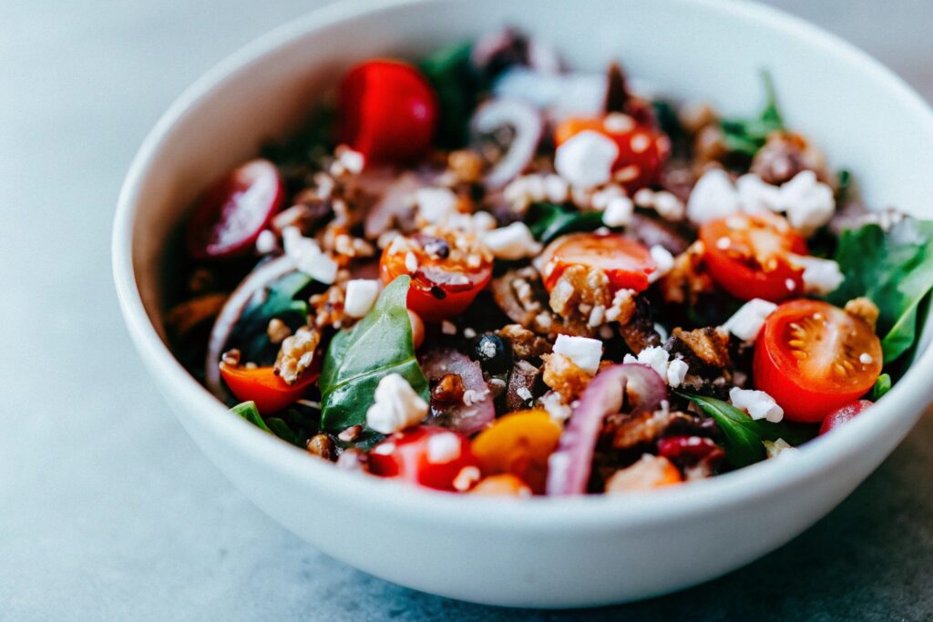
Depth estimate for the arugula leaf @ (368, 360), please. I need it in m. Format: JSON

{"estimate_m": 0.292}

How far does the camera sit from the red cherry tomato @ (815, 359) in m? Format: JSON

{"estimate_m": 0.296}

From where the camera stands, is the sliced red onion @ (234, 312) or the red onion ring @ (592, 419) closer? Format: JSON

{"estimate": "red onion ring"}

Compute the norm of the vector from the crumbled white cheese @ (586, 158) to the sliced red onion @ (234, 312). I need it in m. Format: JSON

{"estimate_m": 0.094}

